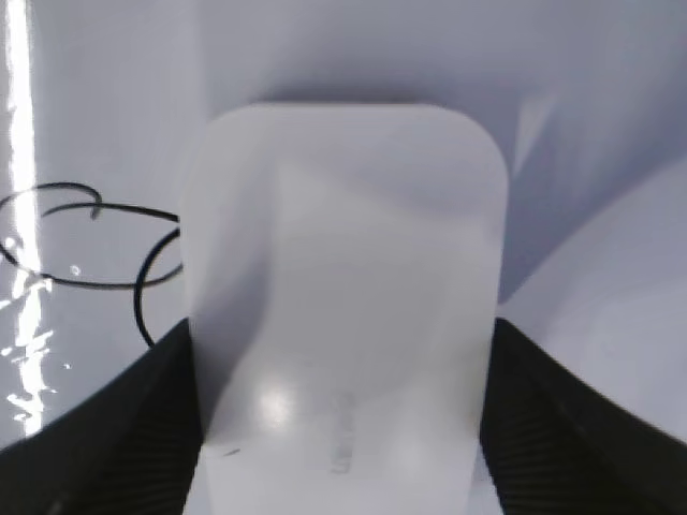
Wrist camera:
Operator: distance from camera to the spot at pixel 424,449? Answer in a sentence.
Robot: The camera is 11.6 centimeters from the spot at pixel 424,449.
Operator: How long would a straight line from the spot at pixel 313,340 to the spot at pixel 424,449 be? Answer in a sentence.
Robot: It's about 3.5 centimeters.
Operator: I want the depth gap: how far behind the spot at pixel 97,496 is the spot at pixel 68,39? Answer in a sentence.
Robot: It's 4.8 centimeters deeper.
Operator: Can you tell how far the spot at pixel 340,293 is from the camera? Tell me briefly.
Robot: Estimated at 10.5 centimeters.
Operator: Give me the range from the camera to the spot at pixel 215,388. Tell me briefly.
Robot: About 11.0 centimeters from the camera.
